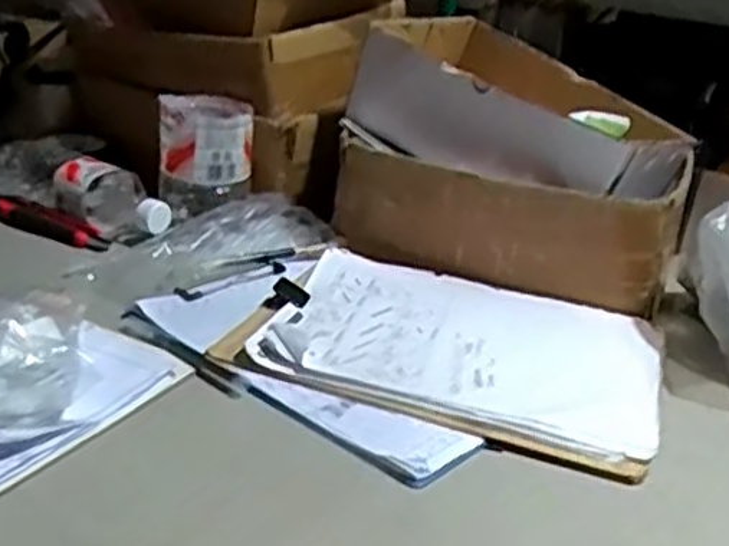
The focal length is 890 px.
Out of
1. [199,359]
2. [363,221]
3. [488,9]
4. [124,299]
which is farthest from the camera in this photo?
[488,9]

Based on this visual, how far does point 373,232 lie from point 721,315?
0.32 m

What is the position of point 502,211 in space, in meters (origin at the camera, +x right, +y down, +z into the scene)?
(0.120, -0.053, 0.775)

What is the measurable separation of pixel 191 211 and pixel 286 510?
1.336 ft

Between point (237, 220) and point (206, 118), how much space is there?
0.338 feet

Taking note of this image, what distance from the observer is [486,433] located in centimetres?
60.6

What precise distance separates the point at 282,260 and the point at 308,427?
0.25 metres

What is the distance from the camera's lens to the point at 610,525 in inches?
21.27

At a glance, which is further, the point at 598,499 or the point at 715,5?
the point at 715,5

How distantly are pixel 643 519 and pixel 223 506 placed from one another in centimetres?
25.3

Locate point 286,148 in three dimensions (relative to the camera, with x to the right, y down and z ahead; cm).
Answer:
(-7.6, -12.2, 88.0)

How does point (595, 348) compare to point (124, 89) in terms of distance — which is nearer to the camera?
point (595, 348)

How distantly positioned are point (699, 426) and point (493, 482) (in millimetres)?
177

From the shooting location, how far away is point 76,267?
830mm

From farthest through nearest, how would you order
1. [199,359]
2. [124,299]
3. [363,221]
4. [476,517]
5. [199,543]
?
[363,221]
[124,299]
[199,359]
[476,517]
[199,543]

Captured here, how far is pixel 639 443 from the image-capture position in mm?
612

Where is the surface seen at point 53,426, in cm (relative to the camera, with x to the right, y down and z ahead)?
(-19.7, 9.7, 56.9)

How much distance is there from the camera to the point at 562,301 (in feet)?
2.63

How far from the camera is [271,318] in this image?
2.320ft

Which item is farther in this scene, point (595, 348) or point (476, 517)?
point (595, 348)

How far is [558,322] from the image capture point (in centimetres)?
76.2

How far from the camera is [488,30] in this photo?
959 mm

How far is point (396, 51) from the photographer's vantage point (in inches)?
32.67
